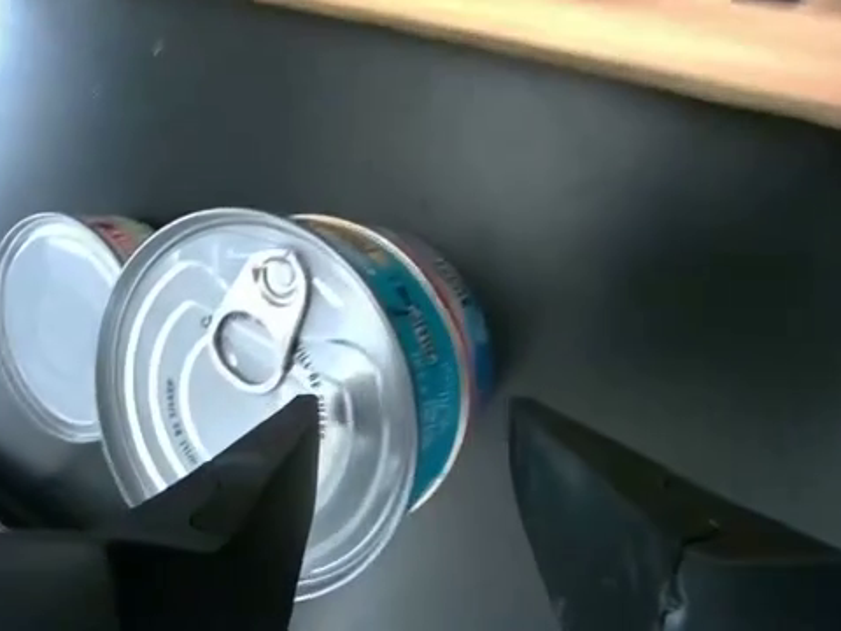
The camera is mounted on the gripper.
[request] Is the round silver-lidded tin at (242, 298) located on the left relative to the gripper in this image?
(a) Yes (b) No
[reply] a
